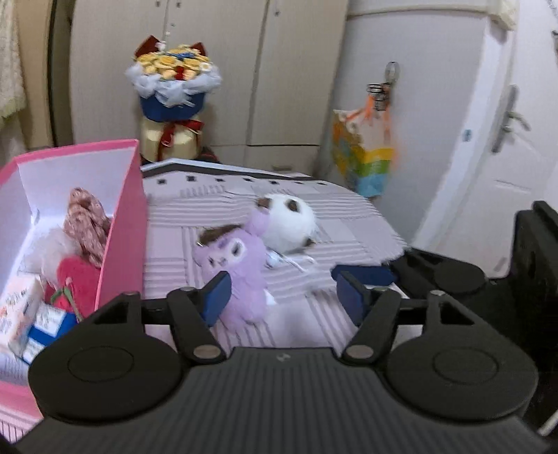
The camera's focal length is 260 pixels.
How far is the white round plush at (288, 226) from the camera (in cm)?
30.6
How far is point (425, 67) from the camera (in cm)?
58.2
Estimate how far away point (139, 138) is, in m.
0.829
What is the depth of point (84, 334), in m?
0.054
